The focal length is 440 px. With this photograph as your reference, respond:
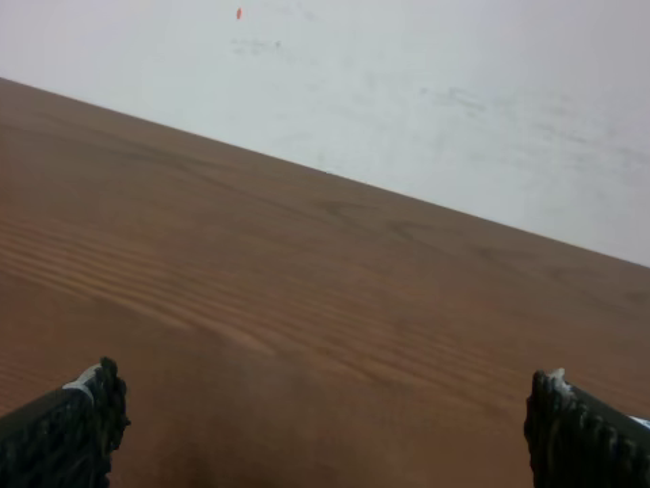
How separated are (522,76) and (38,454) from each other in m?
0.588

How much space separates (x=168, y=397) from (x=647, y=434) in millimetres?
259

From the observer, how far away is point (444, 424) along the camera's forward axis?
305 millimetres

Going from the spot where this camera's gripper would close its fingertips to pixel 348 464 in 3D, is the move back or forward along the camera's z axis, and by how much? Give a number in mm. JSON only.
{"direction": "forward", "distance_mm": 168}

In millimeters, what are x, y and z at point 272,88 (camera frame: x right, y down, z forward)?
(-68, -203, 576)

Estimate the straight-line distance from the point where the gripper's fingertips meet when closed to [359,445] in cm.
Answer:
20.4

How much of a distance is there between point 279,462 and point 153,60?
52.9 cm

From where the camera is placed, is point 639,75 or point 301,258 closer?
point 301,258

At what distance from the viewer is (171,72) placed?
0.583 meters

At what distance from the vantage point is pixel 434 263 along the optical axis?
48.5 cm

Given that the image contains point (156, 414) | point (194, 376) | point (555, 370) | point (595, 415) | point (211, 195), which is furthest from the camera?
point (211, 195)

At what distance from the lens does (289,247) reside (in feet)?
1.454

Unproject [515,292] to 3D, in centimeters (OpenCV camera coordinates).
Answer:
(20.8, 5.2, 47.7)

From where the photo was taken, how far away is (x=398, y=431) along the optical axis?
29.2cm

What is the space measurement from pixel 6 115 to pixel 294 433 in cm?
52.0

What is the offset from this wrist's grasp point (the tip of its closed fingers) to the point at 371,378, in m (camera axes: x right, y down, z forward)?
(0.034, 0.066, 0.229)

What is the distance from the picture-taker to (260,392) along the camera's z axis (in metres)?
0.291

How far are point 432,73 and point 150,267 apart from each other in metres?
0.400

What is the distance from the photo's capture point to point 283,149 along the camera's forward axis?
0.615 m

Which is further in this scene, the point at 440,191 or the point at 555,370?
the point at 440,191

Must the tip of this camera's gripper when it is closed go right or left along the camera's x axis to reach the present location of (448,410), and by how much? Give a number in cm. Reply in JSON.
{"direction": "right", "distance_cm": 9.0}

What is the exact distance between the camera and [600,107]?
53.4 cm

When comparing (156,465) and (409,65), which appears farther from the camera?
(409,65)

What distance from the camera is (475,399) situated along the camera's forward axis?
33.3cm

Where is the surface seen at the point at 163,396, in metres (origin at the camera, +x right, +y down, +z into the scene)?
(-0.100, 0.094, 0.271)

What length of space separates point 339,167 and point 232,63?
0.194m

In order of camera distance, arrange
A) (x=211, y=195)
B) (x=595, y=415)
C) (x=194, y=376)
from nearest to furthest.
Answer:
(x=595, y=415) → (x=194, y=376) → (x=211, y=195)
